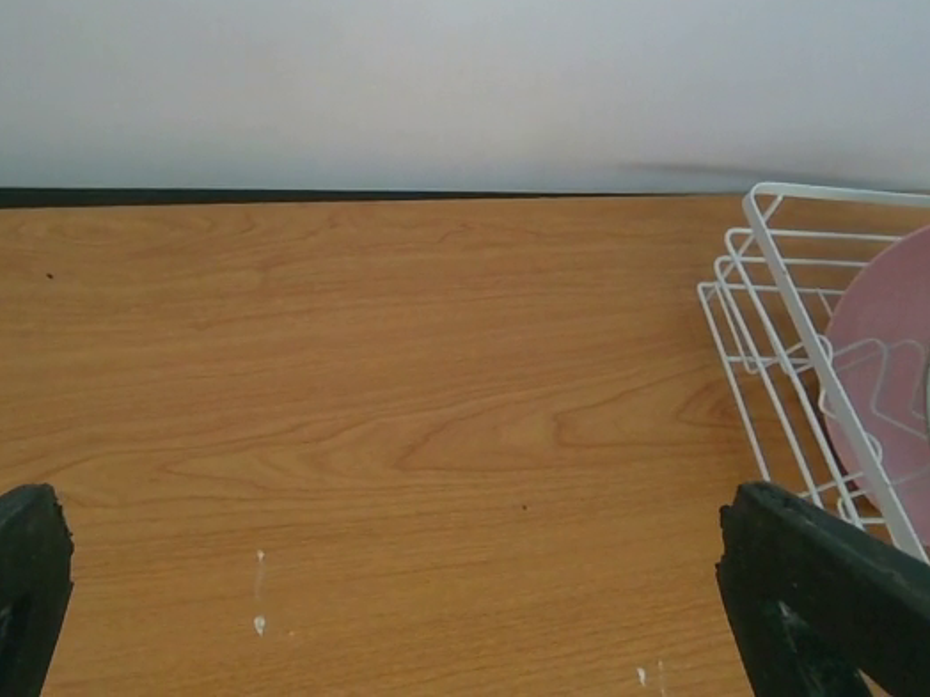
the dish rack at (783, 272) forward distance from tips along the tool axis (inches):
12
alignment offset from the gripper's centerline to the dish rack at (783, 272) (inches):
9 right, 4 down
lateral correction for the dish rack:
right
